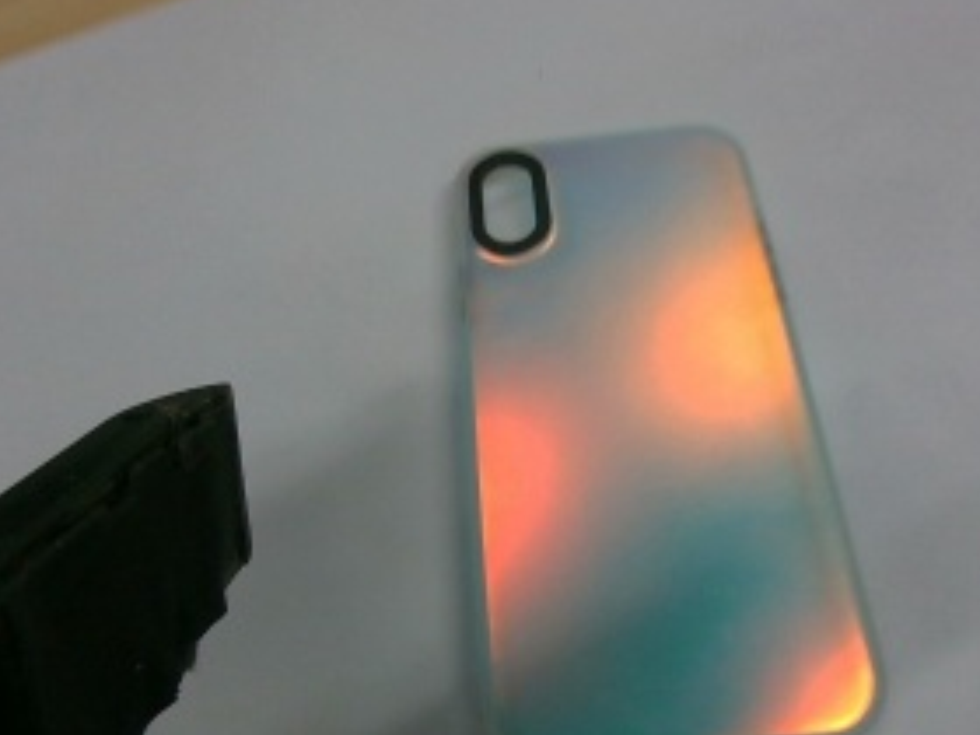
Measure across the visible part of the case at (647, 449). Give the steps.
Real size ≈ 8.1 cm
Edges: (456, 490), (812, 414)
Size in the image = √((812 − 456)² + (490 − 414)²) = 364 px
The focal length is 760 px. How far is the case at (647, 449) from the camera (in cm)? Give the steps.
Distance = focal length × real size / size in the image = 760 × 8.1 / 364 = 16.9 cm
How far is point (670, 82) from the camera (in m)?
0.21
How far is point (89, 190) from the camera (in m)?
0.21
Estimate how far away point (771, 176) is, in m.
0.20
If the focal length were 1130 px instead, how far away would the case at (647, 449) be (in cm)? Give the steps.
Distance = focal length × real size / size in the image = 1130 × 8.1 / 364 = 25.1 cm
